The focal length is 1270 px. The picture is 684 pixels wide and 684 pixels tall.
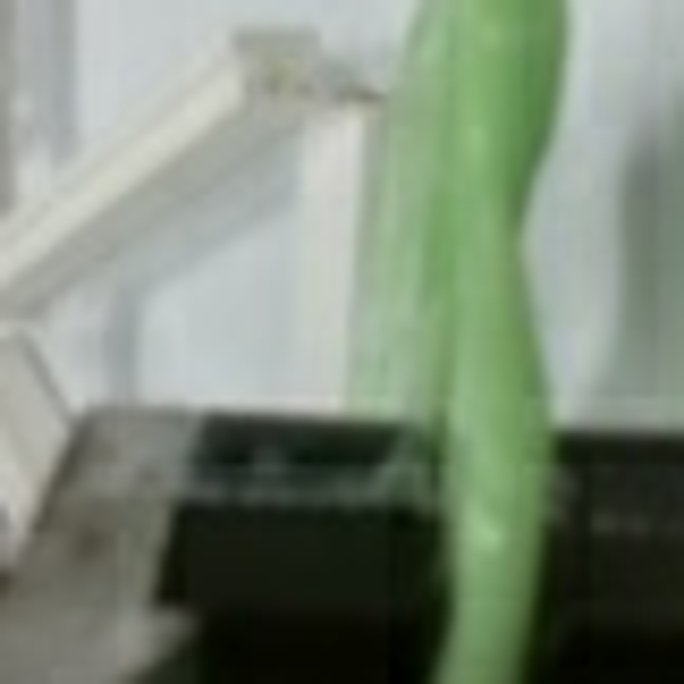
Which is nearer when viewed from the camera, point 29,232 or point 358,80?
point 358,80

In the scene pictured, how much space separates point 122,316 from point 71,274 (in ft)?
0.04

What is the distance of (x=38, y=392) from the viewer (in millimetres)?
186

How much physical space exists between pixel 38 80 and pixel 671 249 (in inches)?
4.53

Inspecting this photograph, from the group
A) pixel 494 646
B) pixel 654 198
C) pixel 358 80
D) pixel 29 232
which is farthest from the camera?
pixel 29 232

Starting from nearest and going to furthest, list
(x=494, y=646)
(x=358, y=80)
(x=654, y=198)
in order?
(x=494, y=646) → (x=654, y=198) → (x=358, y=80)

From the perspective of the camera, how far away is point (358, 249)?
13.3 cm

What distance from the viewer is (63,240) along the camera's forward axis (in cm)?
16.4

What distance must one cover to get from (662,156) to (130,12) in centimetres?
9.2

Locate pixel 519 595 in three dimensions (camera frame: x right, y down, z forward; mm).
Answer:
(8, 11, 54)

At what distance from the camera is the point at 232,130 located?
13.7cm

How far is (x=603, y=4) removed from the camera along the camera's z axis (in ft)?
0.35

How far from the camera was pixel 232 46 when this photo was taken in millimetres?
130

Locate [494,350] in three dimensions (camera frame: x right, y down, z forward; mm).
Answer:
(7, 0, 57)

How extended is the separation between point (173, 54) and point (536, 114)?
4.36 inches

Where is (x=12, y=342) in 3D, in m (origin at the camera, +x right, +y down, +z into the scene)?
(-0.048, 0.000, 0.190)

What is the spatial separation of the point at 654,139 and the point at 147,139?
0.203ft

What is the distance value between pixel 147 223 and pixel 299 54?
0.135 ft

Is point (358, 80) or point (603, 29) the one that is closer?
point (603, 29)

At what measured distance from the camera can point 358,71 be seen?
13.6 cm

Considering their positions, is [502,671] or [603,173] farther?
[603,173]

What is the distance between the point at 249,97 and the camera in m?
0.13

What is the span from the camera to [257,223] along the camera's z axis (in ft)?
0.52
